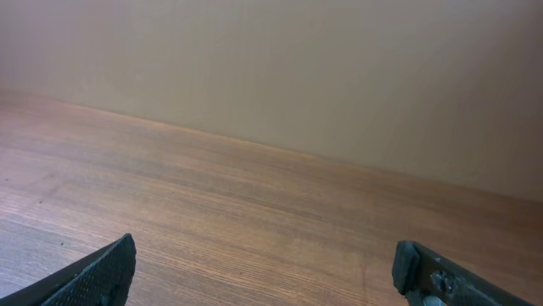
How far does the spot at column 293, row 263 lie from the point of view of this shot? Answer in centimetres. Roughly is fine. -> 34
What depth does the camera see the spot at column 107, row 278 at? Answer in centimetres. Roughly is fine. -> 8
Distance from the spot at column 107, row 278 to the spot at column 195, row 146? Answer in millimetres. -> 523
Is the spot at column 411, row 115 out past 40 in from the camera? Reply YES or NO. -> NO
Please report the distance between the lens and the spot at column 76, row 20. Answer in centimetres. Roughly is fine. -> 63
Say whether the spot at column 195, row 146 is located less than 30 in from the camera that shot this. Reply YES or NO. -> YES
